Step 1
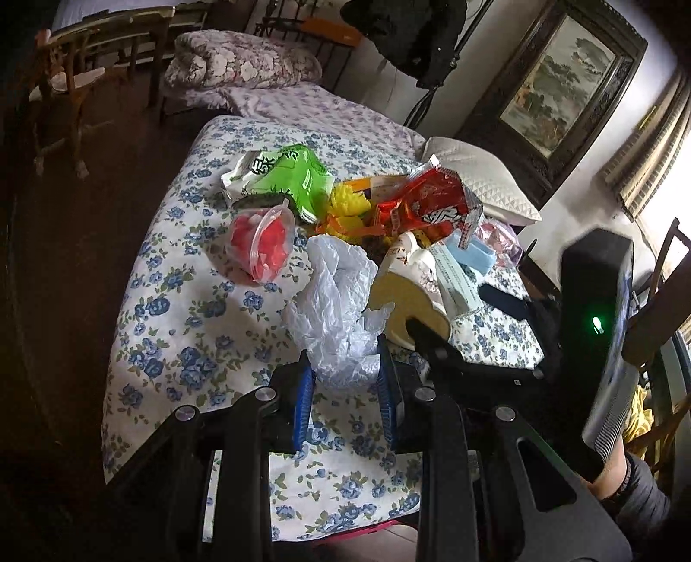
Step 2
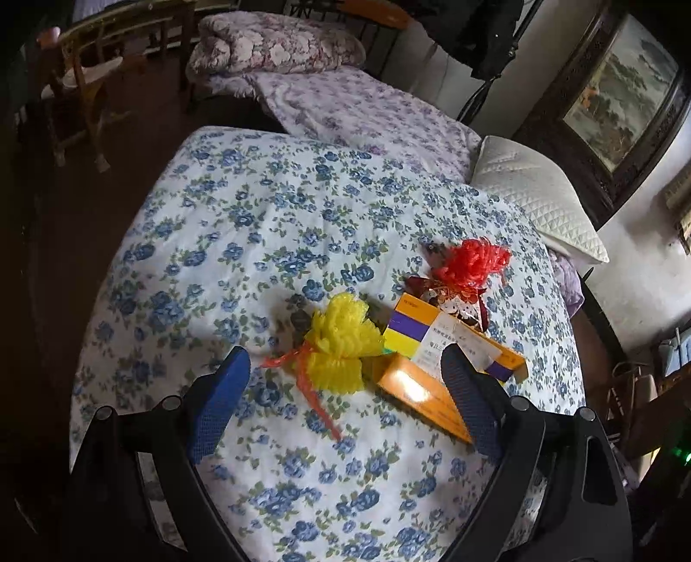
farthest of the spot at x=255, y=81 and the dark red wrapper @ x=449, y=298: the spot at x=255, y=81
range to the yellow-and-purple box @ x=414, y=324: 16 centimeters
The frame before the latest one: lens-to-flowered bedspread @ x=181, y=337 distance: 14 centimeters
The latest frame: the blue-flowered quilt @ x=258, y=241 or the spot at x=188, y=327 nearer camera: the spot at x=188, y=327
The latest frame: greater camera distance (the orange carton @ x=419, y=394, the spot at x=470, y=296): the spot at x=470, y=296
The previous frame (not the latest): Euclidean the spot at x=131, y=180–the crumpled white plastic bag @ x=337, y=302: 124 centimeters
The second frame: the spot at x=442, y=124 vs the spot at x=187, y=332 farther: the spot at x=442, y=124
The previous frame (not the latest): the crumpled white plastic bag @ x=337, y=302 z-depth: 12 centimeters
